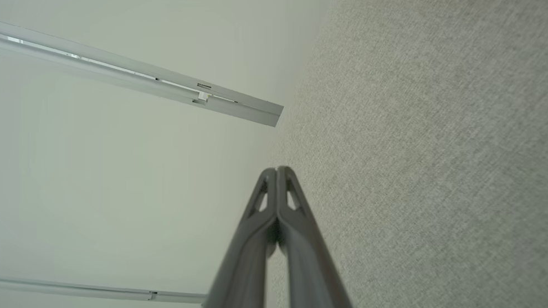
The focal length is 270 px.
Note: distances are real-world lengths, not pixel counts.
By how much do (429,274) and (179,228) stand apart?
970 millimetres

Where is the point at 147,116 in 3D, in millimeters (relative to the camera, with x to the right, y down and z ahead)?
(-337, -100, 726)

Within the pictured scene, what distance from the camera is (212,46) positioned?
2.145 feet

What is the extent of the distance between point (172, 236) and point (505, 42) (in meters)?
1.07

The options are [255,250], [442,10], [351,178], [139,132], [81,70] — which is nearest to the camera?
[255,250]

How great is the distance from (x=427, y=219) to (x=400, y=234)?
21mm

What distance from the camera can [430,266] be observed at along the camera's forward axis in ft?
0.49

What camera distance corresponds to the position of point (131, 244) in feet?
3.27

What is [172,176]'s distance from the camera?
33.58 inches

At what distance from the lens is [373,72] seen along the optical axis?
0.739 feet

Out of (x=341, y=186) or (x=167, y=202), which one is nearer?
(x=341, y=186)

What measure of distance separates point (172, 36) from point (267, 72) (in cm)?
24.2

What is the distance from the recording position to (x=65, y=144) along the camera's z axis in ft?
2.37

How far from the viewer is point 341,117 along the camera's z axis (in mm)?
254

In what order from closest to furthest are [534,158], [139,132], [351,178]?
[534,158] → [351,178] → [139,132]

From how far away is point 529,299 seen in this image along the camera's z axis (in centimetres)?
10.9

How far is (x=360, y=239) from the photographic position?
0.20m

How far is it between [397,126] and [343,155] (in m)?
0.06

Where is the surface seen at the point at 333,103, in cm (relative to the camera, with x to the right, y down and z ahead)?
(6.0, -4.9, 27.2)

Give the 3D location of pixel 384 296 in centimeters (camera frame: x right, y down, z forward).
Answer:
(6.9, 8.8, 17.1)

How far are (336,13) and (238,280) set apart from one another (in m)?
0.35

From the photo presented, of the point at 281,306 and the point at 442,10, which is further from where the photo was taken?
the point at 281,306

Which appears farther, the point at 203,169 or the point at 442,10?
the point at 203,169
